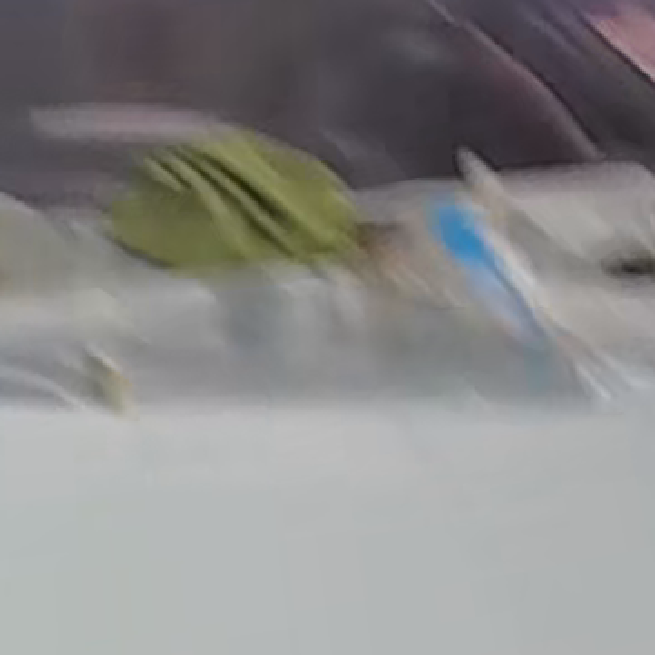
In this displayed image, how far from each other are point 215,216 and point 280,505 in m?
0.23

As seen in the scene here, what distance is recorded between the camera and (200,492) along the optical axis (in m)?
0.94

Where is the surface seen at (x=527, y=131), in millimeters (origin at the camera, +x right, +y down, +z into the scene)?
(231, -228, 1498)

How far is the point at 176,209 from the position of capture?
1016mm

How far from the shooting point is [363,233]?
1.06 meters

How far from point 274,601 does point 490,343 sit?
0.25 meters

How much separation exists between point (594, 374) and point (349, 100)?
0.79 meters

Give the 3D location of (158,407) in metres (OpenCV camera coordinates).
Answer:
(-0.121, 0.057, 0.922)

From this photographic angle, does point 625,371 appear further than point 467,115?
No

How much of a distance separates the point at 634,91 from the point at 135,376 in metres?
1.29

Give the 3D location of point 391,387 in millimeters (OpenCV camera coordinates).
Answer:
(48, 45, 1000)

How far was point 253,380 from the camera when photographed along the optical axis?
956 millimetres

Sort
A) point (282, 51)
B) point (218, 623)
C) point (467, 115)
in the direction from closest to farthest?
point (218, 623)
point (467, 115)
point (282, 51)

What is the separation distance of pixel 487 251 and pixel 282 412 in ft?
0.78

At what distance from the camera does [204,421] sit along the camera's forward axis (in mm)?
941

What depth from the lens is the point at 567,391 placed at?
3.371ft

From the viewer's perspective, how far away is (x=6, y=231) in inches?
40.66

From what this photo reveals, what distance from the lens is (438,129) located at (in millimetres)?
1600

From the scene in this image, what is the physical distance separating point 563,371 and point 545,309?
0.165ft

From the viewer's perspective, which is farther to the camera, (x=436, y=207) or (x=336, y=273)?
(x=436, y=207)

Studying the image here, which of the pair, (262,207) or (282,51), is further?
(282,51)

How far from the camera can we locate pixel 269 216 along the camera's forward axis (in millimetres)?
1025

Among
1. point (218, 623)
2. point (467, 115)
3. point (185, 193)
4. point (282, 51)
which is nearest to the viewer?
point (218, 623)
